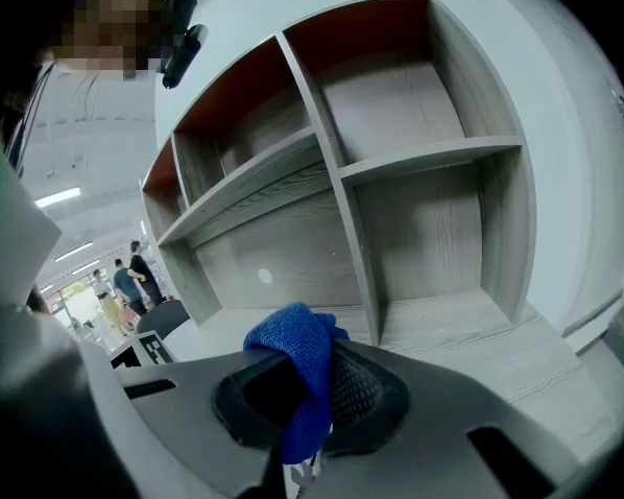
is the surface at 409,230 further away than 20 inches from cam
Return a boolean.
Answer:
False
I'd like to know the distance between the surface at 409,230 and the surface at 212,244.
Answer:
23.2 inches.
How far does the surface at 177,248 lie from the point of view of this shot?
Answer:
19.6 inches.
